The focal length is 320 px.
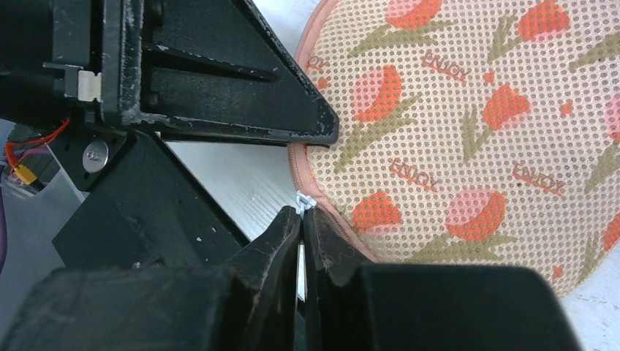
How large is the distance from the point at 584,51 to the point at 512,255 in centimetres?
9.5

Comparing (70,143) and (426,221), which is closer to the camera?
(426,221)

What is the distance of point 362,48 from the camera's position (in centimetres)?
15.9

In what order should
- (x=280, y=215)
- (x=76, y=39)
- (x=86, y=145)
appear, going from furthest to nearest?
1. (x=86, y=145)
2. (x=280, y=215)
3. (x=76, y=39)

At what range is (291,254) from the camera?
0.10 metres

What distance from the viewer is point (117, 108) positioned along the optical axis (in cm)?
9.3

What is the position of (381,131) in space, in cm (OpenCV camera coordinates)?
(3.5, -2.1, 15.2)

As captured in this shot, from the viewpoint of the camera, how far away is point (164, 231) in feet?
0.82

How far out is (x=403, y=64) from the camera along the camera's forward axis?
15.4cm

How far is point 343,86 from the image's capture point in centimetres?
15.7

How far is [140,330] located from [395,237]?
129 mm

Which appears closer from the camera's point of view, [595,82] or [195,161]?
[595,82]

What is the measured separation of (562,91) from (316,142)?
0.11 metres

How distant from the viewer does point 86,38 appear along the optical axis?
0.10 m

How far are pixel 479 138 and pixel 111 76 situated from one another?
0.488 ft

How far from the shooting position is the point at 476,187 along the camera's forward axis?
14.4 centimetres

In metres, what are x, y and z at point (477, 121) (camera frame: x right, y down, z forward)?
(0.079, -0.025, 0.148)

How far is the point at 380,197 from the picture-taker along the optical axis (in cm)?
14.7

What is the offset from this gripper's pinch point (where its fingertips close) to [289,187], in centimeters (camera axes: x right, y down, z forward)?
(-1.0, -0.9, 7.6)

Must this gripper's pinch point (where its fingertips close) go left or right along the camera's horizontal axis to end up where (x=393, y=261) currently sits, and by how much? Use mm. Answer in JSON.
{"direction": "right", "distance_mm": 42}

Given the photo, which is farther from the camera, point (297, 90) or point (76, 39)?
point (297, 90)

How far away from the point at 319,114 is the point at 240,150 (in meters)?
0.12

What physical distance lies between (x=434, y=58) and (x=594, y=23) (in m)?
0.07

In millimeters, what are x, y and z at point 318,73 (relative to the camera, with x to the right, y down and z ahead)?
(5, -52, 162)

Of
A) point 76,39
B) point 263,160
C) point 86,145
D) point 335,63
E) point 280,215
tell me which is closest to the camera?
point 76,39

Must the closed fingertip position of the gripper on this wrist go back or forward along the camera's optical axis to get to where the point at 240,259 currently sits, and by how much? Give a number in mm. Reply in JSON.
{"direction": "back", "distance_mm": 65}

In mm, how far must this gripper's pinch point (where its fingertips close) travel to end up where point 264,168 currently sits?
93
